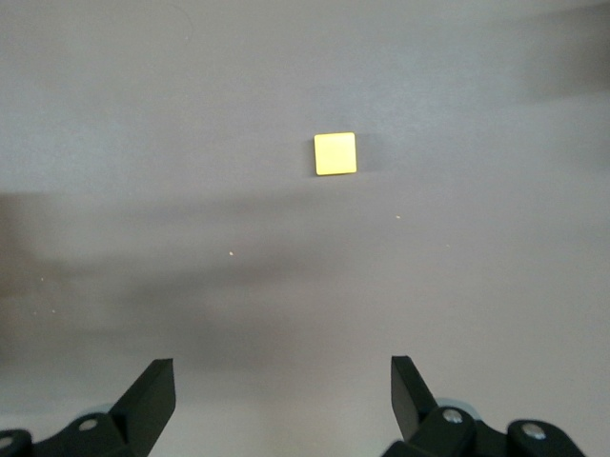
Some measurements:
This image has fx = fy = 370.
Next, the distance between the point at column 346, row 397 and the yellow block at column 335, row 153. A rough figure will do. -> 38 centimetres
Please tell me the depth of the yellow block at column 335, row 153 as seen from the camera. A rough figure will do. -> 46 centimetres
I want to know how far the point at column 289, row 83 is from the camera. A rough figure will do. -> 49 centimetres
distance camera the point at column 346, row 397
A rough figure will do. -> 58 centimetres
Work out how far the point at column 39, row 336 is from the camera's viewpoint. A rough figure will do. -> 60 centimetres
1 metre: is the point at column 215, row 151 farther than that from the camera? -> nope
